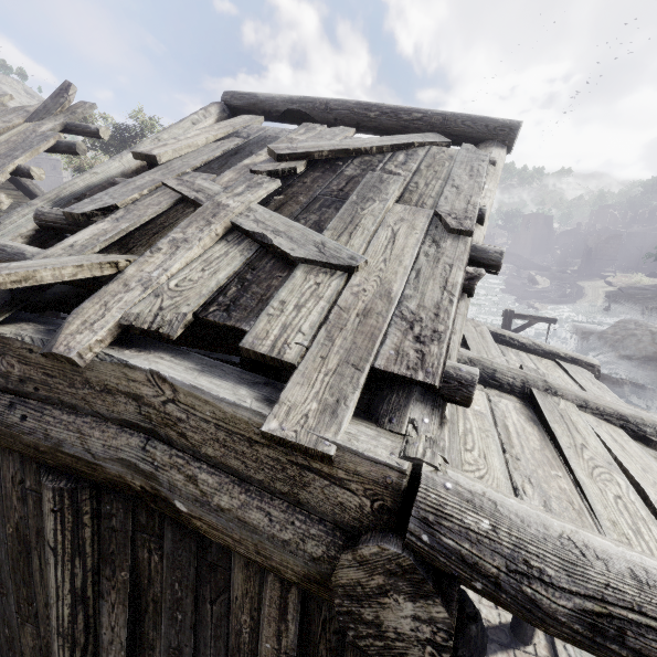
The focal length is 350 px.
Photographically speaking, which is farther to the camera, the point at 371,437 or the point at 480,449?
the point at 480,449

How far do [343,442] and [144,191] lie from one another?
3349mm

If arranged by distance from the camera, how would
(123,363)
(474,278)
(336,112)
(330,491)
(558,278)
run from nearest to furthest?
(330,491) < (123,363) < (474,278) < (336,112) < (558,278)

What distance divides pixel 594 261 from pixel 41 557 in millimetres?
70281

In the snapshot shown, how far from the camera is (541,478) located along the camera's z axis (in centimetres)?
209

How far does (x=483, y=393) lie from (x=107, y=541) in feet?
10.0

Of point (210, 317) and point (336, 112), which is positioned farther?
point (336, 112)

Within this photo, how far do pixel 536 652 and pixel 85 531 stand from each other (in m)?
7.97

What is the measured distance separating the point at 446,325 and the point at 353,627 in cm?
164

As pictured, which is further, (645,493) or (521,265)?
(521,265)

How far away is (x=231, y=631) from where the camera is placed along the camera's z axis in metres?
2.12

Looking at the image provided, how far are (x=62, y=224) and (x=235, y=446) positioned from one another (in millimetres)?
3023

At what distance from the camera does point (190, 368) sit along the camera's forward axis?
2119 mm

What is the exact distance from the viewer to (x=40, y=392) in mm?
2305

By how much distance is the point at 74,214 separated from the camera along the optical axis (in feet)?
10.7

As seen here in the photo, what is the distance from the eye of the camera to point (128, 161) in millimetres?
4931

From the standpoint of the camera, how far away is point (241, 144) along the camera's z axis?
480 cm

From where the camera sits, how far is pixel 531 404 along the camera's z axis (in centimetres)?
319

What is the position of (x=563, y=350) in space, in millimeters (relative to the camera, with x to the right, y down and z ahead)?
(3582, 336, 5294)

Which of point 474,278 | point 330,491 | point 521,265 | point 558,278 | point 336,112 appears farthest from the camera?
point 521,265

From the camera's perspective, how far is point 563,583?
53.2 inches

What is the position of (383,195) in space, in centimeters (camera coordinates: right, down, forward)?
(53, -125, 333)

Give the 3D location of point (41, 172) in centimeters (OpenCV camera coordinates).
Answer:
(-465, -253, 584)
